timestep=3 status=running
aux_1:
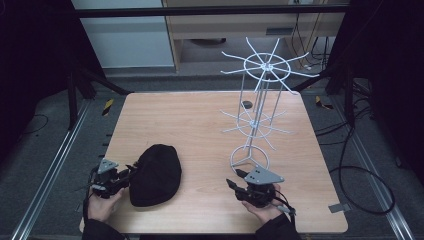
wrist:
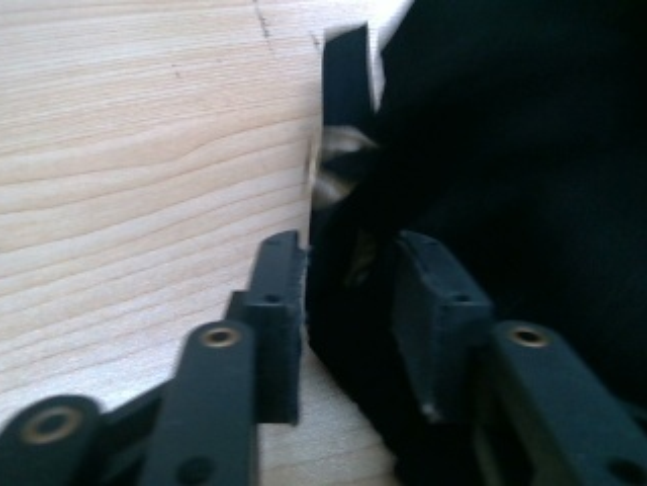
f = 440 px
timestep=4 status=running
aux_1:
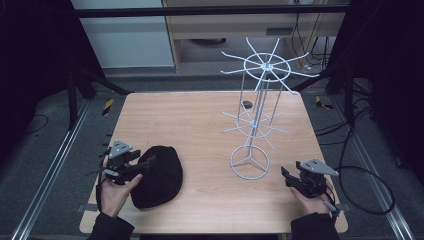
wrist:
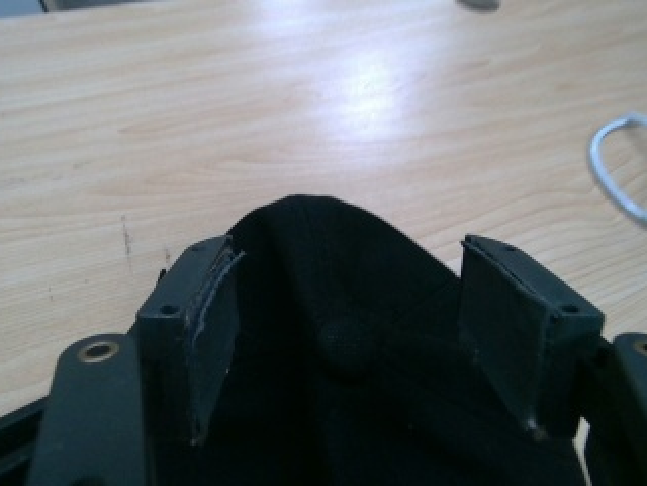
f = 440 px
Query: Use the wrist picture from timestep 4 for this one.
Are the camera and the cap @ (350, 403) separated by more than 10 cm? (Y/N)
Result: Y.
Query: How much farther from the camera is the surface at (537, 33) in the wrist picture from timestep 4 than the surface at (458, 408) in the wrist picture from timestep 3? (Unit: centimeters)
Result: 36.9 cm.
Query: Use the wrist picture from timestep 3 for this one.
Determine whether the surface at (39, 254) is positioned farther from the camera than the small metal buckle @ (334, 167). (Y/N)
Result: Y.
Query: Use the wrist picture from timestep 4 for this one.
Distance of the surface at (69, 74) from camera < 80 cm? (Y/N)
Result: Y.
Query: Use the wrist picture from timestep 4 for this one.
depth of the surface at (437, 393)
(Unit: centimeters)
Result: 19.9 cm.
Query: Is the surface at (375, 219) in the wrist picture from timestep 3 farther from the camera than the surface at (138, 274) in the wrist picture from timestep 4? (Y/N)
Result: N.
